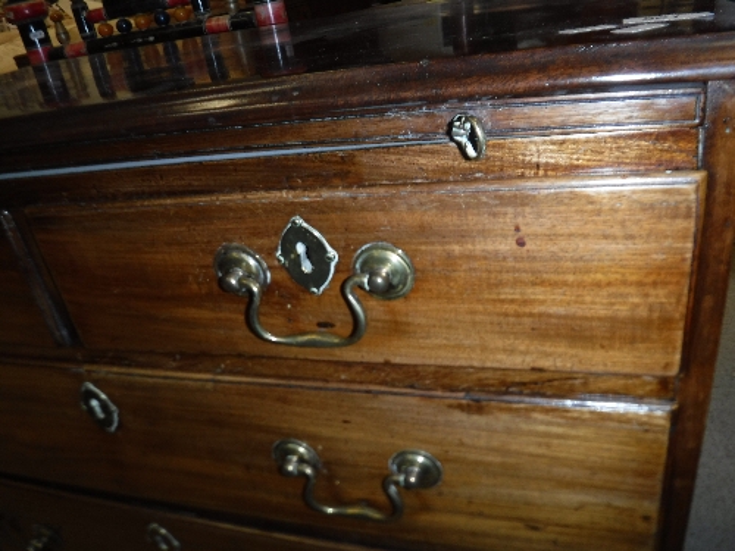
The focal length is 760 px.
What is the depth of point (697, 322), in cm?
42.0
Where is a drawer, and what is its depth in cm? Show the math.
Position in the image: (452, 243)
Edge pixels: (52, 266), (687, 272)
Apparent span = sqrt((687 - 52)^2 + (272 - 266)^2) = 635 px
True span ≈ 37.0 cm
Depth = focal length * true span / apparent span = 760 * 37.0 / 635 = 44.3 cm
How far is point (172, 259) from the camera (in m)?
0.490
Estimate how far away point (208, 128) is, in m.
0.438
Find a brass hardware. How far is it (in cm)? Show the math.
Position in the image: (366, 275)
Edge pixels: (222, 290), (412, 285)
Apparent span = sqrt((412 - 222)^2 + (290 - 285)^2) = 190 px
True span ≈ 11.1 cm
Depth = focal length * true span / apparent span = 760 * 11.1 / 190 = 44.4 cm
